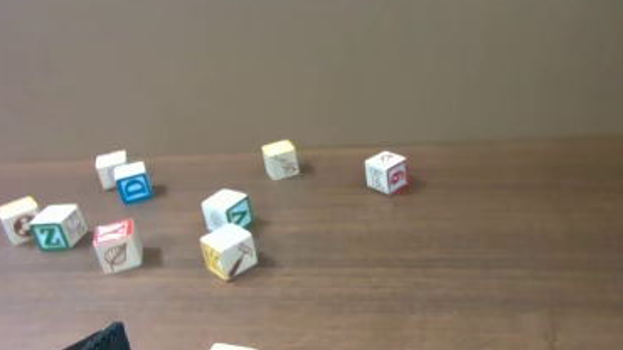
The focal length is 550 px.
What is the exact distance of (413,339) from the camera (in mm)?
352

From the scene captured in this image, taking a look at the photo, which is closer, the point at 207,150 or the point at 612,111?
the point at 612,111

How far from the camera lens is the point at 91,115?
27.62 inches

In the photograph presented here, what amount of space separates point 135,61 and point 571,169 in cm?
49.4

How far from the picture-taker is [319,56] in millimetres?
605

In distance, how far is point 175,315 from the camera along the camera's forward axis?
419 millimetres

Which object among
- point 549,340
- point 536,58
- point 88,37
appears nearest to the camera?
point 549,340

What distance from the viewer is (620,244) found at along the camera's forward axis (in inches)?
15.53

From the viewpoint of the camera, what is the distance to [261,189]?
0.578 metres

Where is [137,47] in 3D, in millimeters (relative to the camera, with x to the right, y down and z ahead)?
(-193, -144, 647)

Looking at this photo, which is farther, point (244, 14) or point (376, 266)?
point (244, 14)

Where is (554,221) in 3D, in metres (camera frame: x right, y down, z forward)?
(0.206, 0.040, 0.439)

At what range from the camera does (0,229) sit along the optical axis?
589 mm

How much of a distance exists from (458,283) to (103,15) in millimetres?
489

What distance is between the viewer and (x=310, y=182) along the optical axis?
1.878 feet

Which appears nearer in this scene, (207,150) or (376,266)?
(376,266)

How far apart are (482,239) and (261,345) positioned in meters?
0.191

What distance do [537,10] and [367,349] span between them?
1.270 feet

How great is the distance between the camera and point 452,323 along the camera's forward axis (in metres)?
0.357

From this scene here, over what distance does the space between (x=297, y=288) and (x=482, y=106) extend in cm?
30.8

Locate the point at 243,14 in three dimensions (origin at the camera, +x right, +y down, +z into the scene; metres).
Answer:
(-0.071, -0.174, 0.602)

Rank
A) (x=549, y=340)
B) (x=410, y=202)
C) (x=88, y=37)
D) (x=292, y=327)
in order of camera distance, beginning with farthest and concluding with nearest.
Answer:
(x=88, y=37) > (x=410, y=202) > (x=292, y=327) > (x=549, y=340)

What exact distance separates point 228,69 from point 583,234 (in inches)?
16.40
